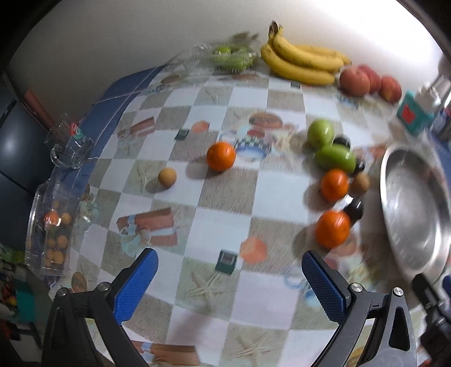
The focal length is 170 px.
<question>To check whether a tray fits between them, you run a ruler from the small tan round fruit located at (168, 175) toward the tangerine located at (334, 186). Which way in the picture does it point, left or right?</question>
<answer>Right.</answer>
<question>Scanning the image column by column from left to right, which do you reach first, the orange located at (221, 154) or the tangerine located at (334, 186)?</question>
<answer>The orange.</answer>
